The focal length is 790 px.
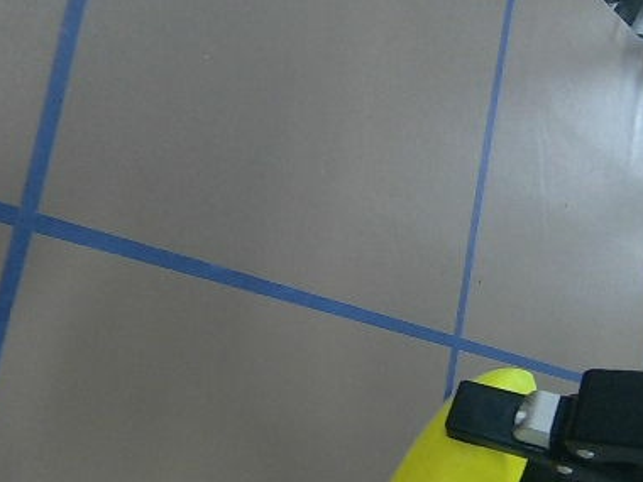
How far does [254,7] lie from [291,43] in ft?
0.123

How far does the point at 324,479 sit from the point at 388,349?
4.36 inches

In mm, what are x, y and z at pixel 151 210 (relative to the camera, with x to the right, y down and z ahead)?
(-98, -17, 446)

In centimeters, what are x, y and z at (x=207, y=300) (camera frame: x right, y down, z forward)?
(-7.0, 3.6, 47.5)

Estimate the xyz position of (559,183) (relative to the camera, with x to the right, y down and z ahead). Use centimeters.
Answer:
(23.7, -5.7, 79.8)

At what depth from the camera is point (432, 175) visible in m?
0.644

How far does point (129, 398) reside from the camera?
436 millimetres

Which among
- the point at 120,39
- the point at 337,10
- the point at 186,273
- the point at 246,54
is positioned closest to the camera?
the point at 120,39

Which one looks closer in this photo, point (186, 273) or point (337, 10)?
point (186, 273)

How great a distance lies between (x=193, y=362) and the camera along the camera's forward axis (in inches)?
18.44

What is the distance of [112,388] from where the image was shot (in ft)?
1.405

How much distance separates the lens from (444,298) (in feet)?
2.157

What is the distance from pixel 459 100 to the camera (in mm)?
671

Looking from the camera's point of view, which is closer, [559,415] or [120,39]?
[559,415]

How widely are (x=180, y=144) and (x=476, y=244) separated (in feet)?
1.059

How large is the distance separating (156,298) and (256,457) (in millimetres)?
133

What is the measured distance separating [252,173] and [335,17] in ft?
0.455

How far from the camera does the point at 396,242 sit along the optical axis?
0.610m

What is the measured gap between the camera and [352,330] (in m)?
0.575

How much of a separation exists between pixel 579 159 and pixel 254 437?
494 millimetres

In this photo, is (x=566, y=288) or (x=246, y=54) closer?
(x=246, y=54)

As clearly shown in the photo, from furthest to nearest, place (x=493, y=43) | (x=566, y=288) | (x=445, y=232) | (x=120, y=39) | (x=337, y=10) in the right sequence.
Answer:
(x=566, y=288), (x=493, y=43), (x=445, y=232), (x=337, y=10), (x=120, y=39)

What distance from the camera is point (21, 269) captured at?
38.9 cm
